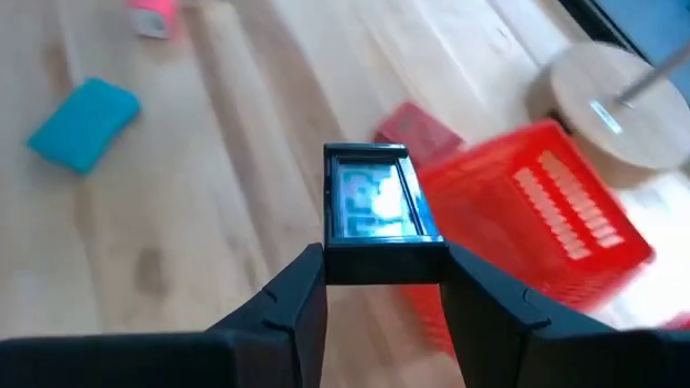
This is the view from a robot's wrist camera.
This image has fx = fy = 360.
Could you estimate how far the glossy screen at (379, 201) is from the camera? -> 114 millimetres
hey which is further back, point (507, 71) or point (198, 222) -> point (507, 71)
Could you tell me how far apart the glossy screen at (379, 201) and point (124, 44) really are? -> 280 millimetres
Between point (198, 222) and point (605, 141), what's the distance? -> 311 millimetres
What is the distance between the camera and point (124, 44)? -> 286 millimetres
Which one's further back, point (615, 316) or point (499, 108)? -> point (499, 108)
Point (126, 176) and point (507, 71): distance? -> 338 millimetres
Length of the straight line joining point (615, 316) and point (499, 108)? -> 189 millimetres
